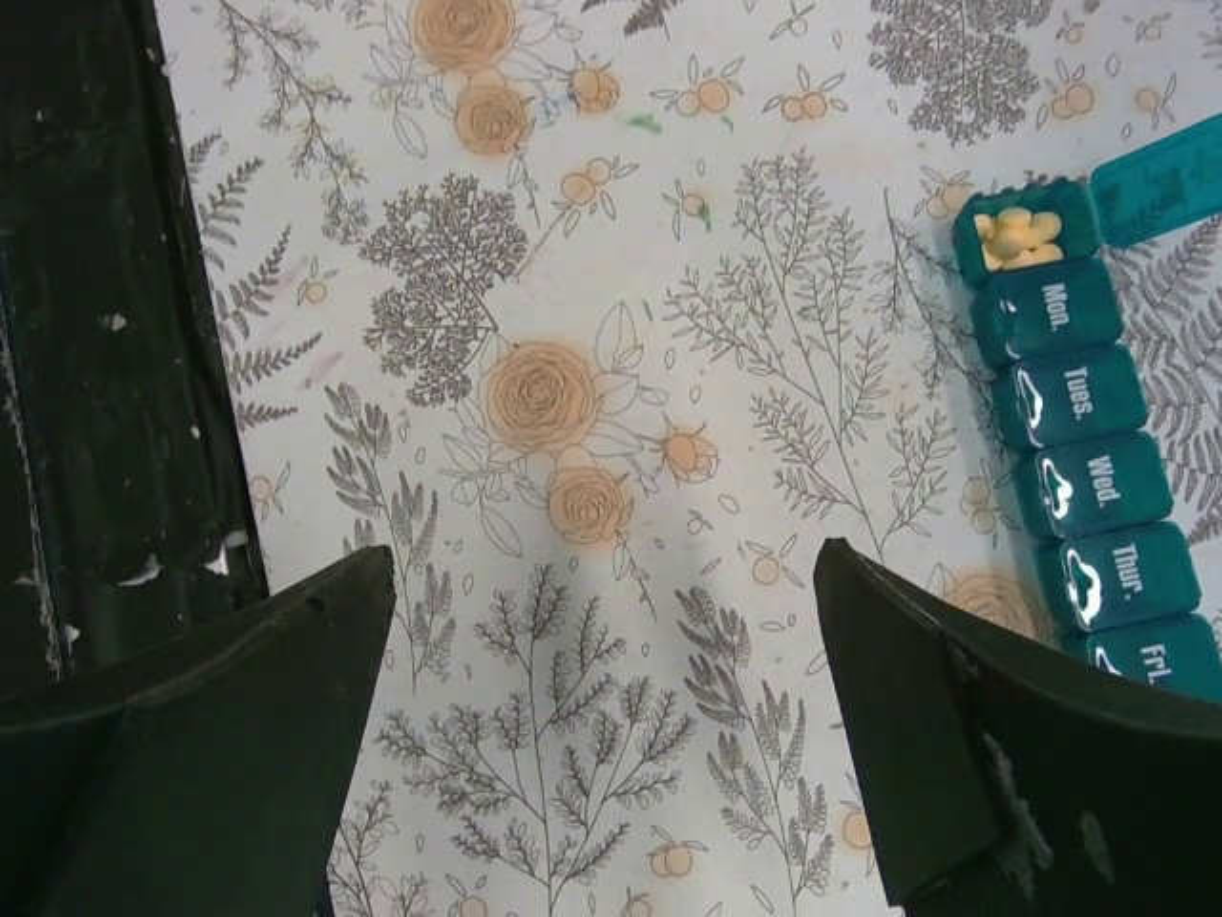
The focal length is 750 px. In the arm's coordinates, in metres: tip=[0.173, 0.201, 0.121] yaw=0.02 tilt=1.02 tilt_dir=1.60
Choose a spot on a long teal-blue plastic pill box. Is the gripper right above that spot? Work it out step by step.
Long teal-blue plastic pill box: pixel (1070, 411)
Spot straight below the gripper: (615, 570)
Gap right in the picture ≈ 0.143 m
Gap up in the picture ≈ 0.049 m
Picture right, in the arm's axes = (cos(yaw), sin(yaw)) = (cos(0.02), sin(0.02)) = (1.000, 0.020)
Picture up, in the arm's axes = (-sin(yaw), cos(yaw)) = (-0.020, 1.000)
Move = gap right × picture right + gap up × picture up = 0.143 × (1.000, 0.020) + 0.049 × (-0.020, 1.000) = (0.142, 0.052) m
New position = tip + move = (0.173, 0.201) + (0.142, 0.052) = (0.315, 0.253) m
Length of the move = √(0.142² + 0.052²) = 0.151 m
Lined up (within 0.02 m)? 0.151 ≥ 0.02, so no
